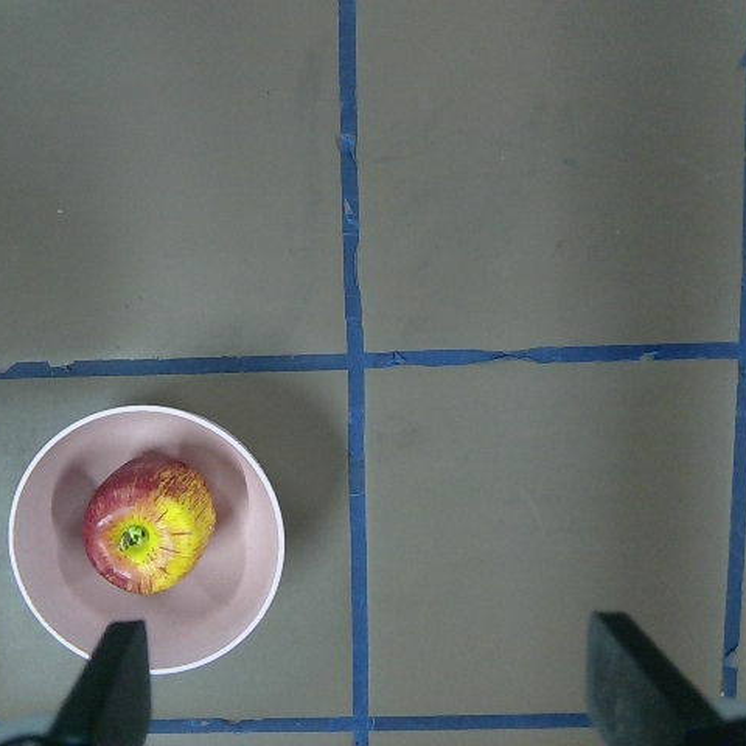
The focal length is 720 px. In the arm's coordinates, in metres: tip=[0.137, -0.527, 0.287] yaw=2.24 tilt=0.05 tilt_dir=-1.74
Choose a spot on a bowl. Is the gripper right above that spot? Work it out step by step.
Bowl: at (198, 620)
Spot straight below the gripper: (345, 440)
Gap right in the picture ≈ -0.088 m
Gap up in the picture ≈ -0.101 m
Picture right, in the arm's axes = (cos(yaw), sin(yaw)) = (cos(2.24), sin(2.24)) = (-0.620, 0.784)
Picture up, in the arm's axes = (-sin(yaw), cos(yaw)) = (-0.784, -0.620)
Move = gap right · picture right + gap up · picture up = -0.088 · (-0.620, 0.784) + (-0.101) · (-0.784, -0.620) = (0.134, -0.006) m
New position = tip + move = (0.137, -0.527) + (0.134, -0.006) = (0.271, -0.533) m
Length of the move = √(0.134² + (-0.006)²) = 0.134 m
Lined up (within 0.02 m)? 0.134 ≥ 0.02, so no
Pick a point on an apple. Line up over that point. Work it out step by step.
Apple: at (148, 524)
Spot straight below the gripper: (345, 440)
Gap right in the picture ≈ -0.108 m
Gap up in the picture ≈ -0.035 m
Picture right, in the arm's axes = (cos(yaw), sin(yaw)) = (cos(2.24), sin(2.24)) = (-0.620, 0.784)
Picture up, in the arm's axes = (-sin(yaw), cos(yaw)) = (-0.784, -0.620)
Move = gap right · picture right + gap up · picture up = -0.108 · (-0.620, 0.784) + (-0.035) · (-0.784, -0.620) = (0.094, -0.063) m
New position = tip + move = (0.137, -0.527) + (0.094, -0.063) = (0.231, -0.590) m
Length of the move = √(0.094² + (-0.063)²) = 0.113 m
Already lined up (within 0.02 m)? 0.113 ≥ 0.02, so no
